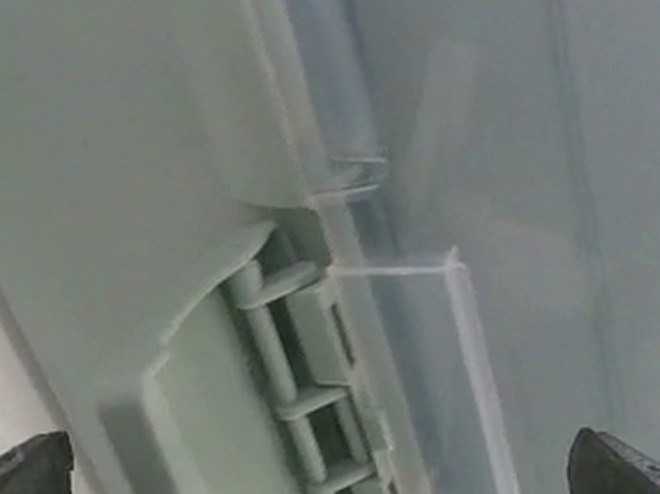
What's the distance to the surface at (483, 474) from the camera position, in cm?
17.1
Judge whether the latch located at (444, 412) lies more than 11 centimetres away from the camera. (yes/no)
yes
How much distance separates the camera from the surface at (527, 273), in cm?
16.6
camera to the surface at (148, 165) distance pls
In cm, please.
17.2
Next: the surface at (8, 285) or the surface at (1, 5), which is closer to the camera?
surface at (1, 5)
